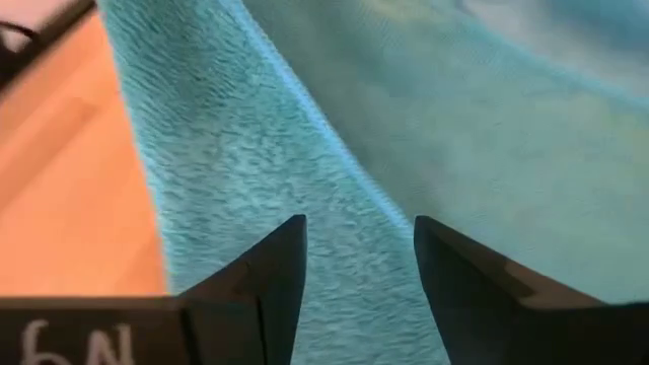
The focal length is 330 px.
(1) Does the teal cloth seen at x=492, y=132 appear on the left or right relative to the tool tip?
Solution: right
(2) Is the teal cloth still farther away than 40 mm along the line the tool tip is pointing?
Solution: yes
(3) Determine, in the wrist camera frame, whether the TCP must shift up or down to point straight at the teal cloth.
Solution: up
